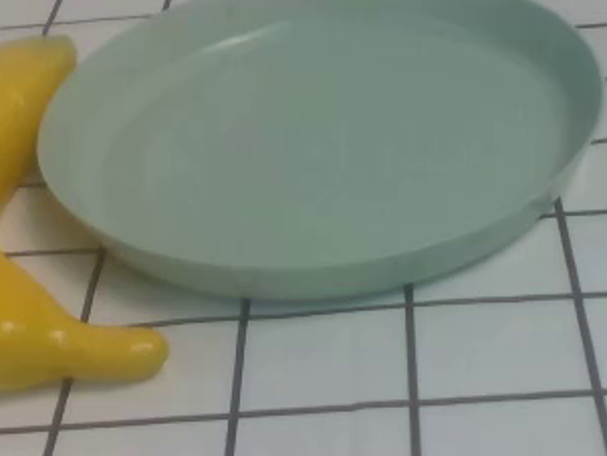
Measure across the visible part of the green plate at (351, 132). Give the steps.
Real span: about 18.5 cm
Opposite edges: (40, 164), (598, 108)
Span in pixels = sqrt((598 - 40)^2 + (164 - 108)^2) = 561 px
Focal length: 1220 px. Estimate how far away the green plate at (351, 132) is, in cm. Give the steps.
Distance from the camera = focal length * real span / span in pixels = 1220 * 18.5 / 561 = 40.2 cm
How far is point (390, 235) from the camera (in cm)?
38.3
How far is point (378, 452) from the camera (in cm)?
31.7
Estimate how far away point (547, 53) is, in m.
0.442
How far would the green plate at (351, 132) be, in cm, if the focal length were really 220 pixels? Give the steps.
Distance from the camera = focal length * real span / span in pixels = 220 * 18.5 / 561 = 7.3 cm
